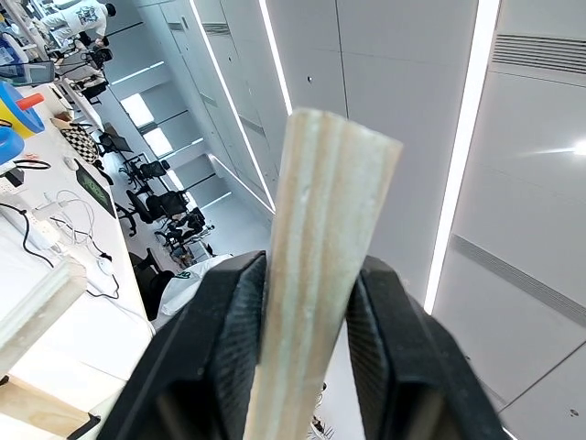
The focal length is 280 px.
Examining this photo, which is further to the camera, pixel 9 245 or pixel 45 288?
pixel 9 245

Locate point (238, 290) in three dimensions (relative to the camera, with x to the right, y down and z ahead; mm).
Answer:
(-16, 13, 73)

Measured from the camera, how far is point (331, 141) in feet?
0.23

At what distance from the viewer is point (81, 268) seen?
0.726 feet

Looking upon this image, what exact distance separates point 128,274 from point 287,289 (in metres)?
1.19

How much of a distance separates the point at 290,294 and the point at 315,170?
36 millimetres

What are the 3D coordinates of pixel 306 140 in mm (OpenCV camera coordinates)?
(2, -25, 70)

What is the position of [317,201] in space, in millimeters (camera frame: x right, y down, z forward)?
(5, -10, 73)

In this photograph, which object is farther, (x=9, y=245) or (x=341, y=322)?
(x=9, y=245)

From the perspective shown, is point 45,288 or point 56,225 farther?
point 56,225

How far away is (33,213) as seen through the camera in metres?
0.66

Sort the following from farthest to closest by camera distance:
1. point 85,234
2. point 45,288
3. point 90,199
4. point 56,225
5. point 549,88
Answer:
point 549,88, point 90,199, point 85,234, point 56,225, point 45,288

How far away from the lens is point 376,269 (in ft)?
0.26

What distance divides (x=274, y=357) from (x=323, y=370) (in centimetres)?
1.6

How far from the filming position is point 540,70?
4.713 feet

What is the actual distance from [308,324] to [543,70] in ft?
6.77

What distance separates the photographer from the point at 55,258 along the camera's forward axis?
0.68m

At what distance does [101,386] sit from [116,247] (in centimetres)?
74.3

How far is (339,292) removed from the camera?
79mm

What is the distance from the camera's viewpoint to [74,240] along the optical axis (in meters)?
0.83

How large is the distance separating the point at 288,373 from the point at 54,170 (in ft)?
4.45

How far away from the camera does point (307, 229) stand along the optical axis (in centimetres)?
7.5

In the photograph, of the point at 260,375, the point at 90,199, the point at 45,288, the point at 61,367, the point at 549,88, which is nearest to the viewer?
the point at 260,375
